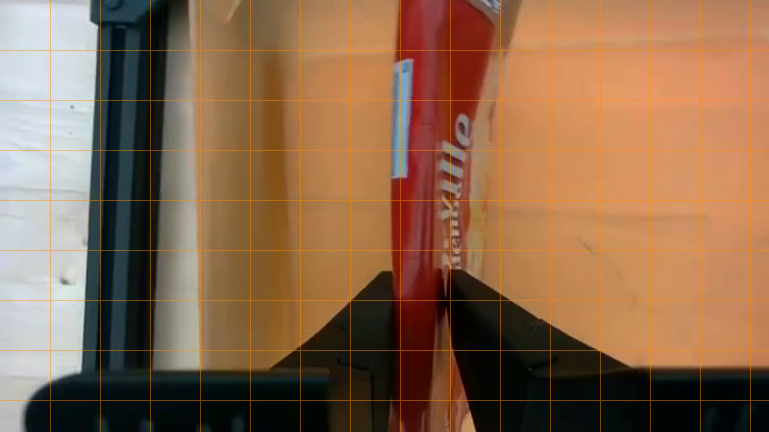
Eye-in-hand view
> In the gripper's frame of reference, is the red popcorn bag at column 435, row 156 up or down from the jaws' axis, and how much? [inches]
Roughly 1.5 in up.
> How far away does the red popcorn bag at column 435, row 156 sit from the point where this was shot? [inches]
Looks like 3.4 in.
